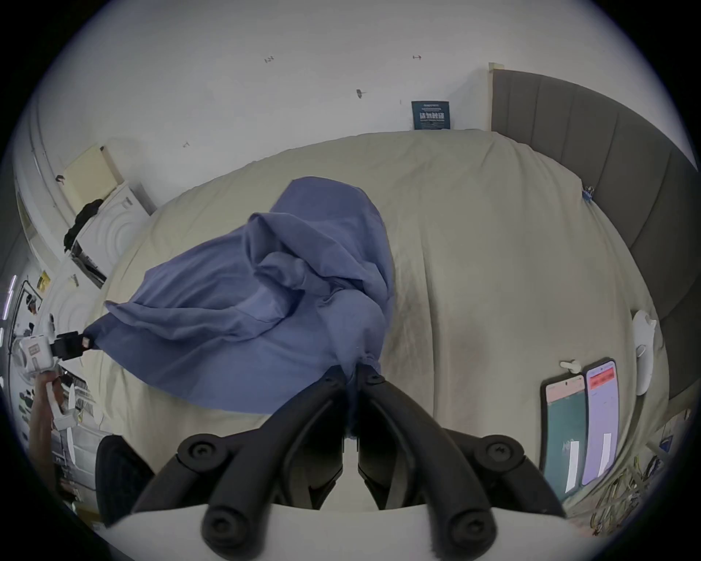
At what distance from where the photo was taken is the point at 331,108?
0.716 m

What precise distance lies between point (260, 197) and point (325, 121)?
0.584 meters

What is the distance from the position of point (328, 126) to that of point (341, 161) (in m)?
0.443

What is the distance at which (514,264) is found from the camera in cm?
23.0

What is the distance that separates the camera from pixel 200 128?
0.709 m

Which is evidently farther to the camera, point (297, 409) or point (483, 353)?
point (483, 353)

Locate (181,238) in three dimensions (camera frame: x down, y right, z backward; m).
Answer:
(-0.127, -0.513, -0.484)

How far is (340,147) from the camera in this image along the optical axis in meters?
0.658

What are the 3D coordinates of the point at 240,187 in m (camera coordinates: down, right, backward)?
(-0.327, -0.388, -0.613)

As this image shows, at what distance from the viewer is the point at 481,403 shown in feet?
0.513

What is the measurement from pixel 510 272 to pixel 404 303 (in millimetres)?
157

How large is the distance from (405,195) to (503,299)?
9.78 inches

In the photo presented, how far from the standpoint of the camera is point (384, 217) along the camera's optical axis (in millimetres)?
331

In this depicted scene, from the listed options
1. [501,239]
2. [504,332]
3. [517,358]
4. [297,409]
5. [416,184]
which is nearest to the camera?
[297,409]

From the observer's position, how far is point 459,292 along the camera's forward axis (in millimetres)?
230

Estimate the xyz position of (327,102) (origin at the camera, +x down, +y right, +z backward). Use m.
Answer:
(-0.790, -0.104, -0.693)

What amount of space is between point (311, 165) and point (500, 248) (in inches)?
22.03

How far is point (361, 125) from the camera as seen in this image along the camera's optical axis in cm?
78.1

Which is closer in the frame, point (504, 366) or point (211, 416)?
point (504, 366)

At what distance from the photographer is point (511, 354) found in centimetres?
17.3

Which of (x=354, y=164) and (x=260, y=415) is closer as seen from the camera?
(x=260, y=415)

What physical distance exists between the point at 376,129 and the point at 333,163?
0.472 metres

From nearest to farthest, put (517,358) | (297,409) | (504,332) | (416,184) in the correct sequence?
(297,409) < (517,358) < (504,332) < (416,184)
